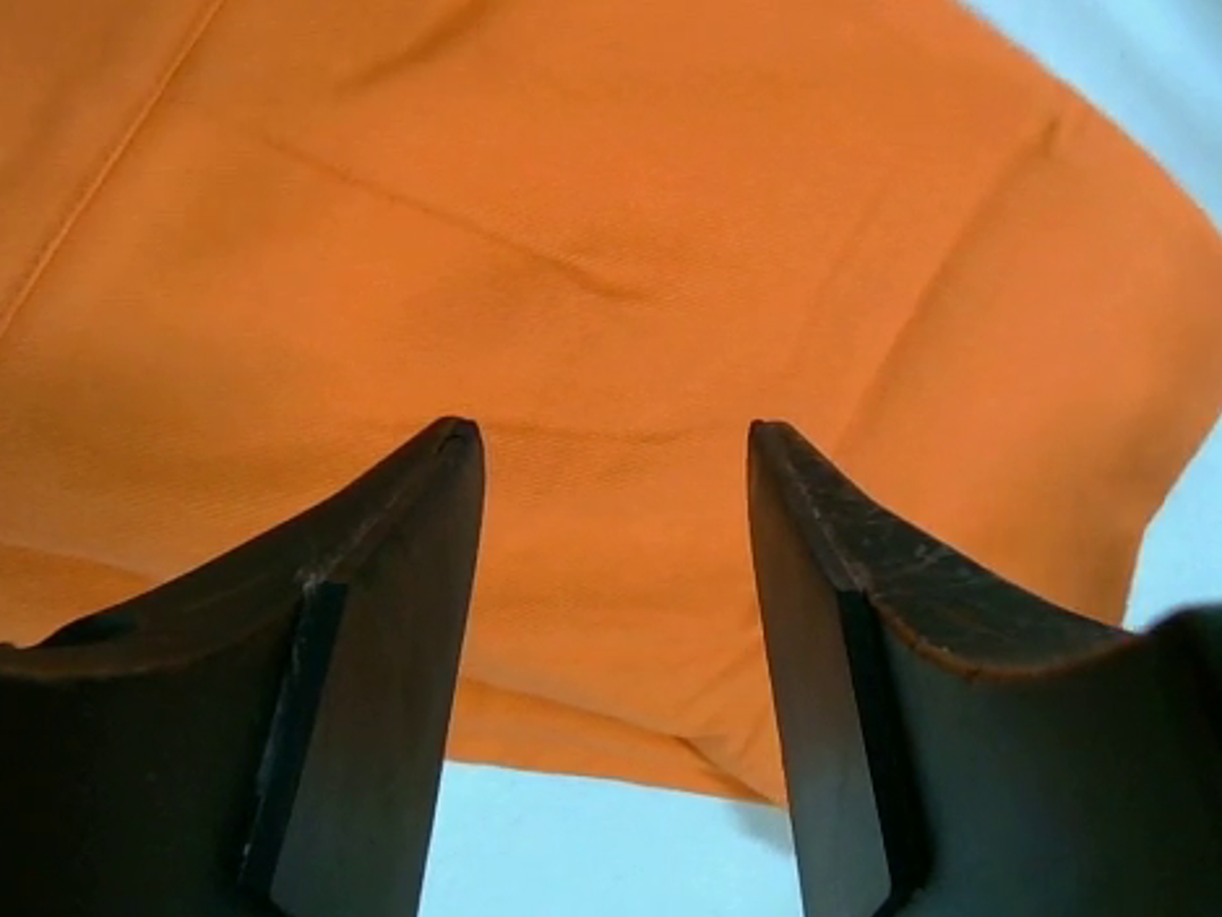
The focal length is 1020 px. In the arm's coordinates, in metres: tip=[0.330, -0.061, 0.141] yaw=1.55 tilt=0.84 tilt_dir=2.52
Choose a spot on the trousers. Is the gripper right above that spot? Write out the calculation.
Trousers: at (462, 131)
Going straight down, the gripper lands at: (383, 314)
Offset right in the picture ≈ 0.017 m
Offset up in the picture ≈ 0.041 m
Picture right, in the arm's axes = (cos(yaw), sin(yaw)) = (cos(1.55), sin(1.55)) = (0.021, 1.000)
Picture up, in the arm's axes = (-sin(yaw), cos(yaw)) = (-1.000, 0.021)
Move = offset right · picture right + offset up · picture up = 0.017 · (0.021, 1.000) + 0.041 · (-1.000, 0.021) = (-0.041, 0.018) m
Target = tip + move = (0.330, -0.061) + (-0.041, 0.018) = (0.289, -0.043) m
Length of the move = √((-0.041)² + 0.018²) = 0.045 m
Lined up (within 0.02 m)? 0.045 ≥ 0.02, so no
